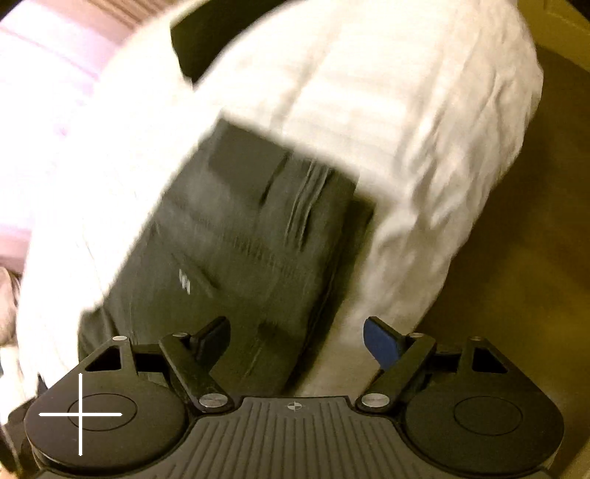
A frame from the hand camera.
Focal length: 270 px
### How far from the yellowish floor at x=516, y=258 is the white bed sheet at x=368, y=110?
0.693 metres

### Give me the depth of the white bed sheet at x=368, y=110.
0.199 metres

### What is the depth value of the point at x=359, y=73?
0.207 metres

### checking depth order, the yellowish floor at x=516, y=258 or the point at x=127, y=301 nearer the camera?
The point at x=127, y=301

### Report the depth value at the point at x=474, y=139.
0.178 metres

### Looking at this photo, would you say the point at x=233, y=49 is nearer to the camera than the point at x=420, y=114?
No

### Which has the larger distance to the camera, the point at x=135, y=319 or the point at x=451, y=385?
The point at x=135, y=319

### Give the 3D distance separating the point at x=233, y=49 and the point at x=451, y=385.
0.427 metres

